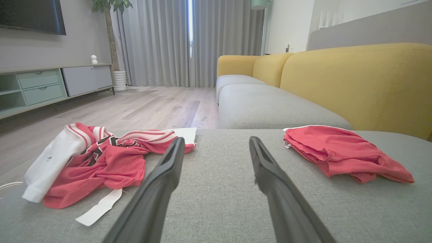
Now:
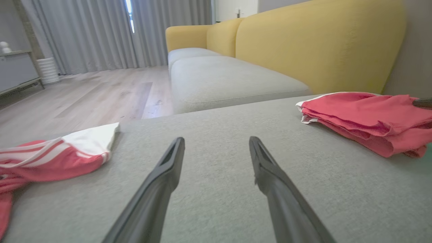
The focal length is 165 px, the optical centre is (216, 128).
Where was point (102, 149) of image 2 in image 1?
[192, 141]
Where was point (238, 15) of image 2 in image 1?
[287, 50]
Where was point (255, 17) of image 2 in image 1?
[304, 54]
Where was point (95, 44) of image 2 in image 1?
[158, 64]
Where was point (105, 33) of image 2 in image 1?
[168, 56]
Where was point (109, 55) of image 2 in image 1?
[167, 74]
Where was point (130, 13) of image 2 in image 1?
[191, 41]
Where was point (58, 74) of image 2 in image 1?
[126, 84]
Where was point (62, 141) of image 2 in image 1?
[174, 132]
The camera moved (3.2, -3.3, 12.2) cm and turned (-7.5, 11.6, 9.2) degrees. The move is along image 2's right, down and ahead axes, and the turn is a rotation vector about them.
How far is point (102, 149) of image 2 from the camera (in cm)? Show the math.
Match in image 1: (192, 141)
Lens distortion: small
With the camera's turn undone = (192, 141) rotated by (7.5, -11.6, -9.2) degrees = (157, 126)
Parallax in x = 157 − 102 = 55 px
Pixels from centre = 157 − 216 = -59 px
Depth = (focal length × move right − pixels from centre × move ahead) / parallax = (165 × 3.2 − (-59) × 12.2) / 55 = (528 − (-719.8)) / 55 = 1247.8 / 55 = 22.7 cm
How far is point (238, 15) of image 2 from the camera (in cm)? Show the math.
Match in image 1: (287, 50)
Lens distortion: small
With the camera's turn undone = (287, 50) rotated by (7.5, -11.6, -9.2) degrees = (239, 19)
Parallax in y = 19 − 15 = 4 px, too small to triangulate
Depth ≈ 206.2 cm
